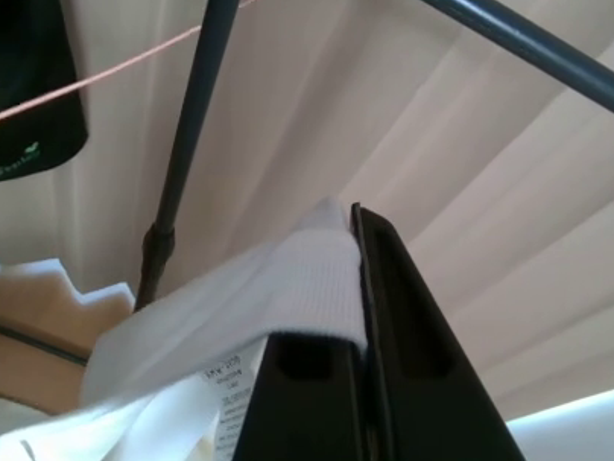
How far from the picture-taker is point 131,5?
68.6 cm

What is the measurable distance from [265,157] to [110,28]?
0.971ft

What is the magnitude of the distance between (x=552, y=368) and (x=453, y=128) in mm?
736

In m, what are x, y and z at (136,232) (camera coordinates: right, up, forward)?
(-0.401, -0.003, 1.161)

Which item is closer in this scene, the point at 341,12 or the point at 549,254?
the point at 341,12

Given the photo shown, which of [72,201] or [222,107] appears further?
[72,201]

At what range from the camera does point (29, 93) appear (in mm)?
643

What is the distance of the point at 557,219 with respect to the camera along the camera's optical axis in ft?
2.512

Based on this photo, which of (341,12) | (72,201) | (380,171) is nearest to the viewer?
(341,12)

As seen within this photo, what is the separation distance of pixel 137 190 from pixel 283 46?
0.529 m

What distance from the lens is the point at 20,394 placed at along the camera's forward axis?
1.138 m

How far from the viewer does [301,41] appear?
63.7 cm

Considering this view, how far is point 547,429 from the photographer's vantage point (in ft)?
4.146

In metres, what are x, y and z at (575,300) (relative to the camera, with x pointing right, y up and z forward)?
(0.502, -0.131, 0.910)

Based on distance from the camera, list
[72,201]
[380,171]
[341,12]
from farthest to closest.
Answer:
[72,201]
[380,171]
[341,12]

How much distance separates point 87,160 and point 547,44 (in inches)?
33.43

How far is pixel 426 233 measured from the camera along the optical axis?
34.07 inches

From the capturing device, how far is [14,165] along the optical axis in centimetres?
73.6

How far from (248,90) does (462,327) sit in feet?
2.286

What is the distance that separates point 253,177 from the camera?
34.30 inches

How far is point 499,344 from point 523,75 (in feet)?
2.273

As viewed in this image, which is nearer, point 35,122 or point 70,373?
point 35,122

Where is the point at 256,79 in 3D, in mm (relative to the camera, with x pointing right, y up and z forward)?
(-71, 212, 700)
